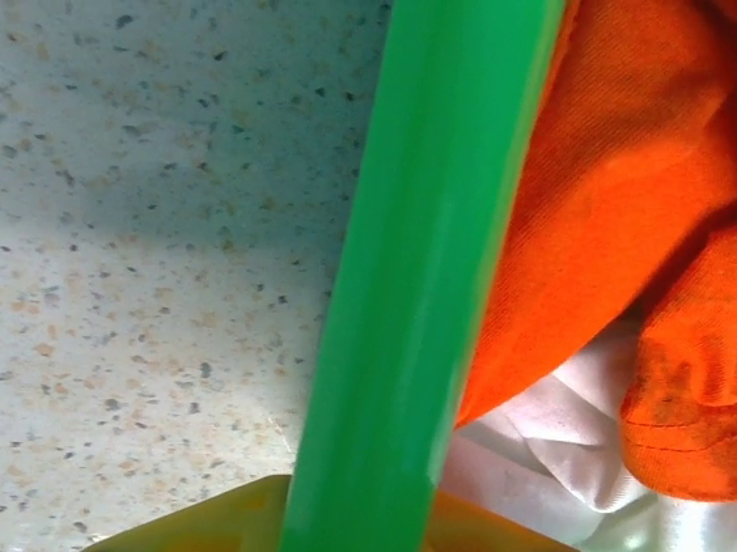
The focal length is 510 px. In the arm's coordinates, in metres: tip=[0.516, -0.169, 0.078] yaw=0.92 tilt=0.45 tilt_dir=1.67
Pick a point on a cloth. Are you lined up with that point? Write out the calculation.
Cloth: pixel (660, 77)
Spot straight below the gripper: (256, 394)
Offset right in the picture ≈ 0.079 m
Offset up in the picture ≈ 0.081 m
Picture right, in the arm's axes = (cos(yaw), sin(yaw)) = (cos(0.92), sin(0.92)) = (0.606, 0.796)
Picture up, in the arm's axes = (-sin(yaw), cos(yaw)) = (-0.796, 0.606)
Move = offset right * picture right + offset up * picture up = 0.079 * (0.606, 0.796) + 0.081 * (-0.796, 0.606) = (-0.017, 0.112) m
New position = tip + move = (0.516, -0.169) + (-0.017, 0.112) = (0.499, -0.057) m
Length of the move = sqrt((-0.017)^2 + 0.112^2) = 0.113 m
Lined up (within 0.02 m)? 0.113 >= 0.02, so no
